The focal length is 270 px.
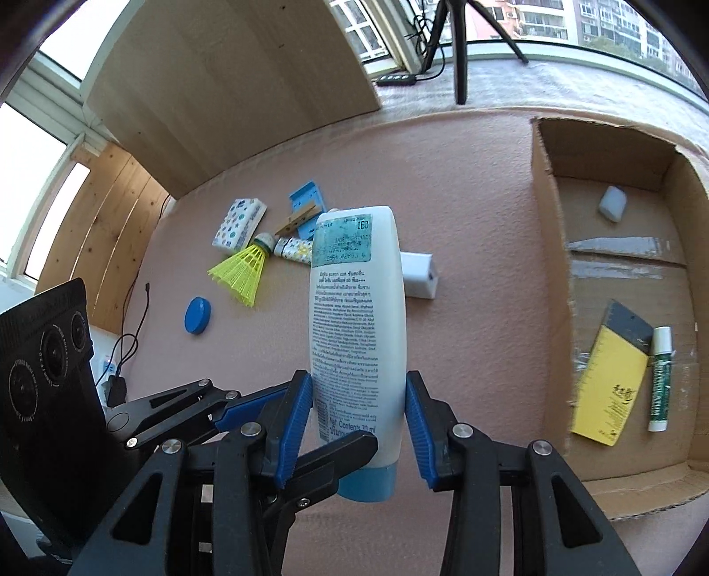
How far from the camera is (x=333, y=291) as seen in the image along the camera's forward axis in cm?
11.4

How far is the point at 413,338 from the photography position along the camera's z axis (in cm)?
19.8

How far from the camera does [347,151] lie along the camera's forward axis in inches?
11.79

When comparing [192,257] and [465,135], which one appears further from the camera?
[192,257]

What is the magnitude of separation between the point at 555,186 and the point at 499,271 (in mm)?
80

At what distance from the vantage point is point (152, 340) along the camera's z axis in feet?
1.272

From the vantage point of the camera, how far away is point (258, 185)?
367mm

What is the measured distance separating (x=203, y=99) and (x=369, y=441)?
51.7 centimetres

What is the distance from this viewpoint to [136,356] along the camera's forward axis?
0.412 meters

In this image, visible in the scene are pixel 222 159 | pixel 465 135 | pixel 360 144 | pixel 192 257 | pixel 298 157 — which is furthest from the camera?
pixel 222 159

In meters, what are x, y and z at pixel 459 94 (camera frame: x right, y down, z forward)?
(0.128, -0.263, 0.242)

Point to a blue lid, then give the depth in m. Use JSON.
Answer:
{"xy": [197, 316], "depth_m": 0.310}

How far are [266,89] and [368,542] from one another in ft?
1.785

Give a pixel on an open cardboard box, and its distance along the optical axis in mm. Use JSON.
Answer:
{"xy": [550, 266], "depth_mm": 153}

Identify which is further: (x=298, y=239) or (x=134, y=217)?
(x=134, y=217)

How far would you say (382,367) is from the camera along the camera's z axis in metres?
0.106

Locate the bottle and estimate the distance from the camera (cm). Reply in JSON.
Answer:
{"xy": [359, 310], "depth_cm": 10.8}

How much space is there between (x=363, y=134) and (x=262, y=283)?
0.226 m

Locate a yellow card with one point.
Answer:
[607,390]

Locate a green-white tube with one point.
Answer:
(660, 377)

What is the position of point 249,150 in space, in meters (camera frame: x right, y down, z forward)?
(-0.190, -0.282, 0.405)

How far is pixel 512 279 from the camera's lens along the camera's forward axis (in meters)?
0.176
